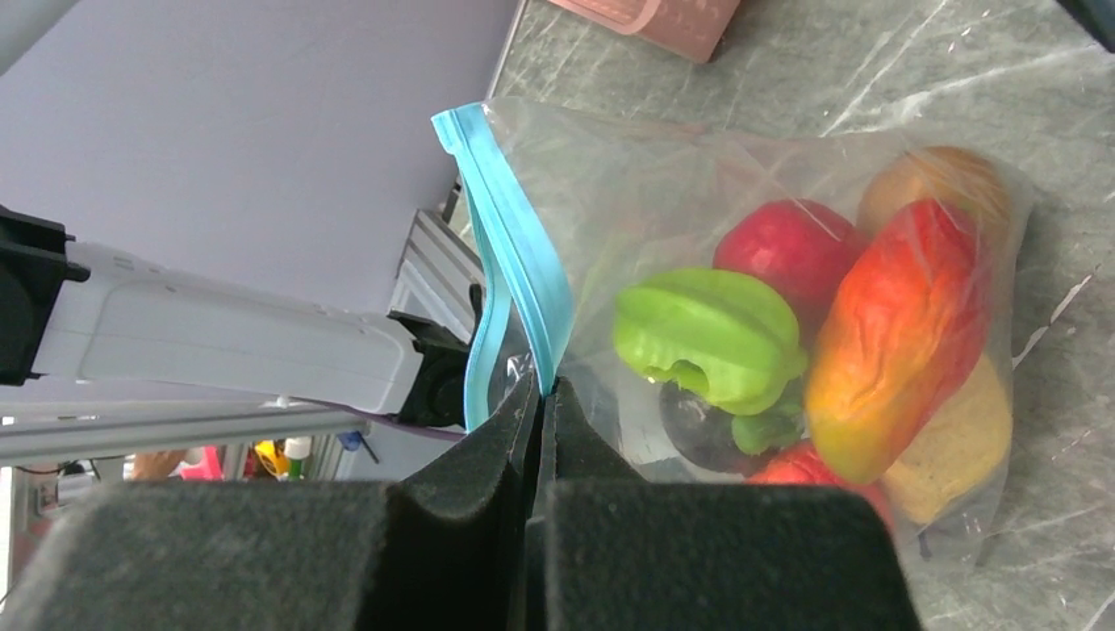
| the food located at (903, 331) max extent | 10.8 cm |
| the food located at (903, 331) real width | 6.2 cm |
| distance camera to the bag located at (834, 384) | 22.0 cm |
